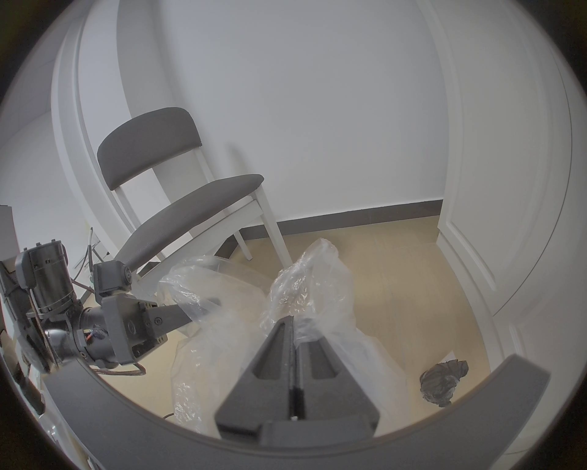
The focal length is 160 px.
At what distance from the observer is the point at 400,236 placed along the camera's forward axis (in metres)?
0.641

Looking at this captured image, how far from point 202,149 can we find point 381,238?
0.985 meters

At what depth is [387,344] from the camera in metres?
0.343

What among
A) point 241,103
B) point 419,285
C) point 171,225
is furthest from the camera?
point 241,103

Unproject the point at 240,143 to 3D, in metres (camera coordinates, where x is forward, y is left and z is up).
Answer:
(0.650, 0.248, 0.428)

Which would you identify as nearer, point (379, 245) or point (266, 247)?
point (379, 245)

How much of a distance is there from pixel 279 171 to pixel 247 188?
44.2 centimetres

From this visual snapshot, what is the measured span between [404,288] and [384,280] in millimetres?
77

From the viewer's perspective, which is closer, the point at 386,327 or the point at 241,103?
the point at 386,327

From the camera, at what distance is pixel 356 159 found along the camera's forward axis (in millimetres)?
611

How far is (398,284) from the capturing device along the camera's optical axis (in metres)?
0.475

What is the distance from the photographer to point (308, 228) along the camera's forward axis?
86.7 centimetres

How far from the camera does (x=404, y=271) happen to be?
50.5 centimetres

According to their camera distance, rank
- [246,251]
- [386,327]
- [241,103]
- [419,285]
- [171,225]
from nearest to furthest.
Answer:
[171,225], [386,327], [419,285], [241,103], [246,251]

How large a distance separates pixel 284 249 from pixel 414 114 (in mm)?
733

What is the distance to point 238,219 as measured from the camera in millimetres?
346

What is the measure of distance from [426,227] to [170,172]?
1217mm

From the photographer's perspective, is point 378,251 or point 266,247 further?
point 266,247

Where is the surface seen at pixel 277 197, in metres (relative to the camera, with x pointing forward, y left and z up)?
(0.797, 0.084, 0.193)

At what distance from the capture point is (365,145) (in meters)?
0.567

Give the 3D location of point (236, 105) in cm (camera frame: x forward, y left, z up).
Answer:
(54.4, 24.8, 56.2)

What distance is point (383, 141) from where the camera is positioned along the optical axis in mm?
540

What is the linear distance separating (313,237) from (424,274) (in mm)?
536
